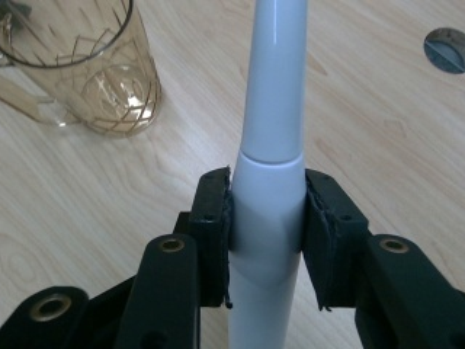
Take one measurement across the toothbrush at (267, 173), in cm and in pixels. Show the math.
True size ≈ 1.9 cm
Edge pixels: (235, 173), (304, 175)
Size in pixels = sqrt((304 - 235)^2 + (175 - 173)^2) = 69 px
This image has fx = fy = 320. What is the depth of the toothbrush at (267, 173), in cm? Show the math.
Depth = focal length * true size / size in pixels = 320 * 1.9 / 69 = 8.8 cm
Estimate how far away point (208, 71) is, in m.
0.273
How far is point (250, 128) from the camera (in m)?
0.080
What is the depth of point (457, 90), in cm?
27.5
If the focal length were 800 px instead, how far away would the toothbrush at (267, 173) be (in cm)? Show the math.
Depth = focal length * true size / size in pixels = 800 * 1.9 / 69 = 22.0 cm
